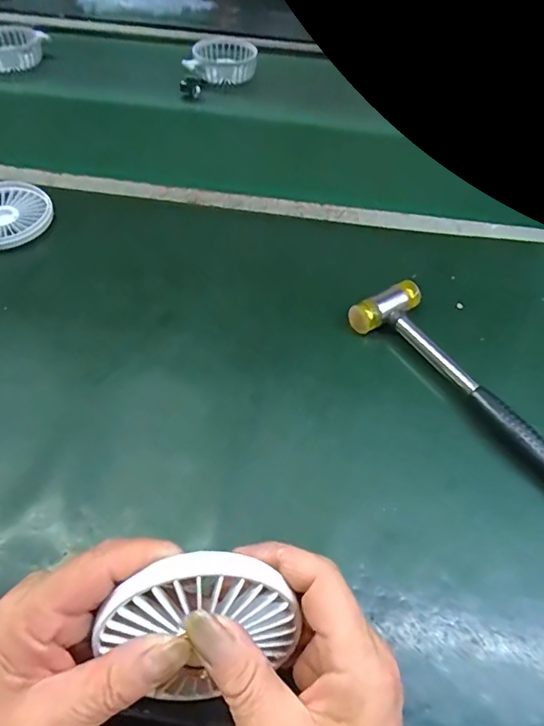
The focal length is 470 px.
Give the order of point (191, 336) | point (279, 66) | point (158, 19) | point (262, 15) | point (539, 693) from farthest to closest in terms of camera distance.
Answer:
1. point (262, 15)
2. point (158, 19)
3. point (279, 66)
4. point (191, 336)
5. point (539, 693)

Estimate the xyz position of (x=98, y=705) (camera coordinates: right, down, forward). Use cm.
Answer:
(-6.5, 12.9, 17.8)

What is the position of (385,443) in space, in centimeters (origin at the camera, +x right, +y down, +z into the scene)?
(8.1, 5.7, 33.6)

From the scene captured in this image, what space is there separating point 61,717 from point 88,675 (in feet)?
0.05

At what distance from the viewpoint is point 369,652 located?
0.18m

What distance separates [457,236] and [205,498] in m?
0.35

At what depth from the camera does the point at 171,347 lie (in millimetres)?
375

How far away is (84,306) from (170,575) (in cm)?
26.7

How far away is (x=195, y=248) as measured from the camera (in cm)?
45.4

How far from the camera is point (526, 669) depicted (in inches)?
9.93

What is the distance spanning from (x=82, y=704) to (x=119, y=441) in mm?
160

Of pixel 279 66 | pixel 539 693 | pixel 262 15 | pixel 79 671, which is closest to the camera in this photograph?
pixel 79 671

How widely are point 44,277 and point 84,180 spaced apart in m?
0.17

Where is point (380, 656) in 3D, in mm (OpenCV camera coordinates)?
(42, 113, 183)

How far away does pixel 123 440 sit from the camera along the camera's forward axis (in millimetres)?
314

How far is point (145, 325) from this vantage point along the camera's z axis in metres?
0.39

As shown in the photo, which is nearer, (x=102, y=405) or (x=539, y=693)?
(x=539, y=693)

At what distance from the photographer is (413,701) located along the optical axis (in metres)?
0.24

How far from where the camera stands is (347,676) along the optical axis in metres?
0.18

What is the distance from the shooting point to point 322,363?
0.38m

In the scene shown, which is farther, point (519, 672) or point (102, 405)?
point (102, 405)

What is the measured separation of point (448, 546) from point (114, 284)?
329 mm

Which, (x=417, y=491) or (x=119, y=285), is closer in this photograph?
(x=417, y=491)
